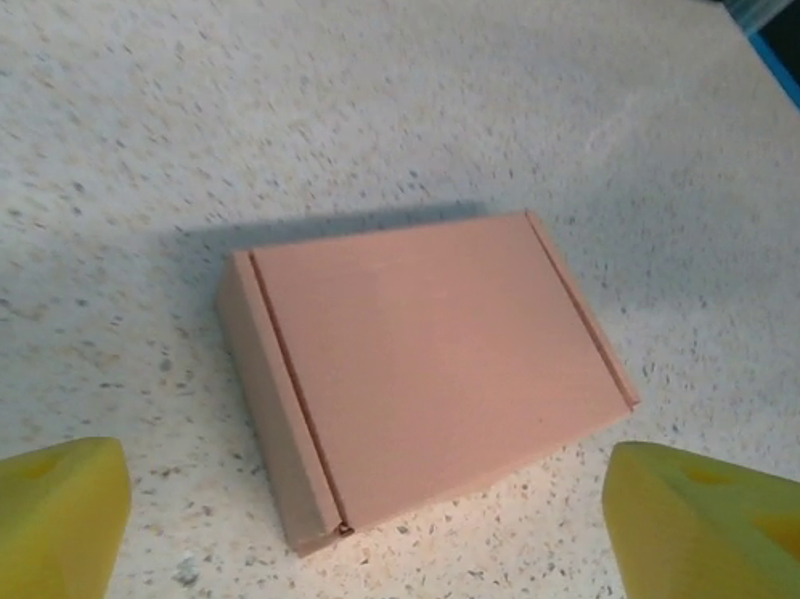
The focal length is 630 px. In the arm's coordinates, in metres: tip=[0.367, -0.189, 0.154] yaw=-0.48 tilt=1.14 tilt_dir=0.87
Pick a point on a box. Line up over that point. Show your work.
Box: at (418, 360)
Spot straight below the gripper: (175, 584)
Error right in the image ≈ 0.067 m
Error up in the image ≈ 0.073 m
Image right, in the arm's axes = (cos(yaw), sin(yaw)) = (cos(-0.48), sin(-0.48)) = (0.887, -0.462)
Image up, in the arm's axes = (-sin(yaw), cos(yaw)) = (0.462, 0.887)
Move = error right × image right + error up × image up = 0.067 × (0.887, -0.462) + 0.073 × (0.462, 0.887) = (0.093, 0.034) m
Goal = tip + move = (0.367, -0.189) + (0.093, 0.034) = (0.460, -0.155) m
Length of the move = √(0.093² + 0.034²) = 0.099 m
Already lined up (within 0.02 m)? 0.099 ≥ 0.02, so no
